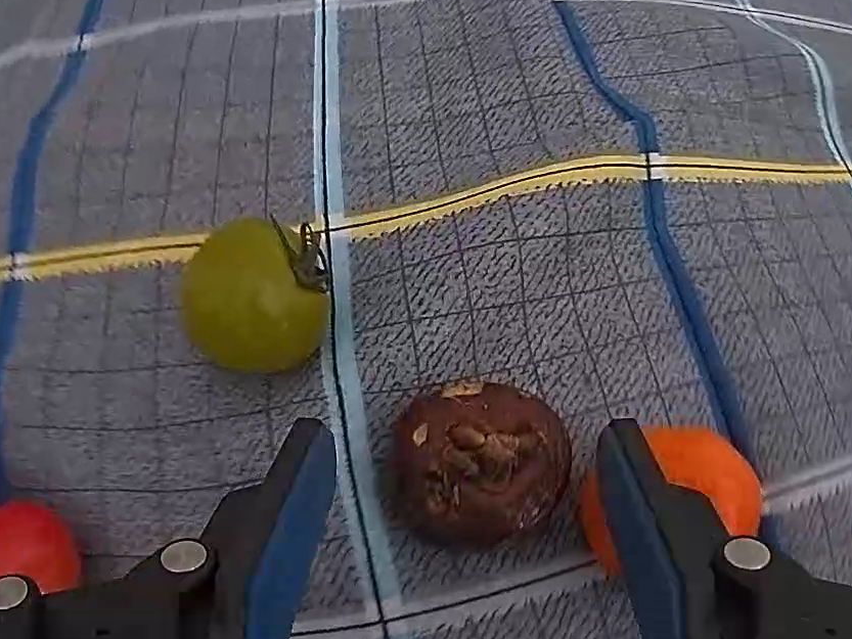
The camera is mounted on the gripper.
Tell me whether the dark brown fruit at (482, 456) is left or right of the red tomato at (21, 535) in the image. right
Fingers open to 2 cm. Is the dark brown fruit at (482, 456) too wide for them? yes
